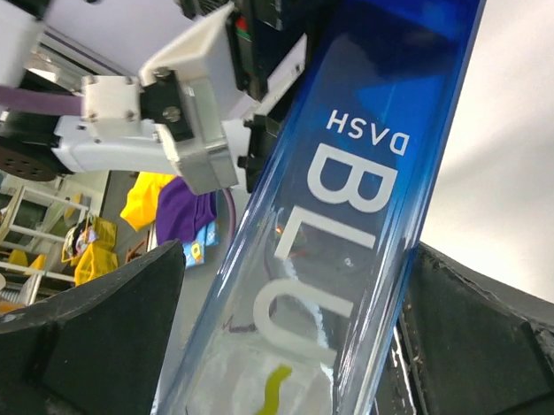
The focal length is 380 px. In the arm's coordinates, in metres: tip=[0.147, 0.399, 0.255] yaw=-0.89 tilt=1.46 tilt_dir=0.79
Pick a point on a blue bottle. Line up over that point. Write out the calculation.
Blue bottle: pixel (286, 353)
Spot straight below the gripper: (509, 337)
Error right in the picture ≈ 0.010 m (as if seen from straight overhead; perspective puts the point's pixel left of the landing spot)
Error up in the picture ≈ -0.042 m
Picture right, in the arm's axes = (cos(yaw), sin(yaw)) = (cos(-0.89), sin(-0.89)) = (0.629, -0.777)
Picture up, in the arm's axes = (-sin(yaw), cos(yaw)) = (0.777, 0.629)
Move = error right × picture right + error up × picture up = 0.010 × (0.629, -0.777) + (-0.042) × (0.777, 0.629) = (-0.026, -0.034) m
New position = tip + move = (0.147, 0.399) + (-0.026, -0.034) = (0.121, 0.365) m
Length of the move = √((-0.026)² + (-0.034)²) = 0.043 m
Lined up already (within 0.02 m)? 0.043 ≥ 0.02, so no
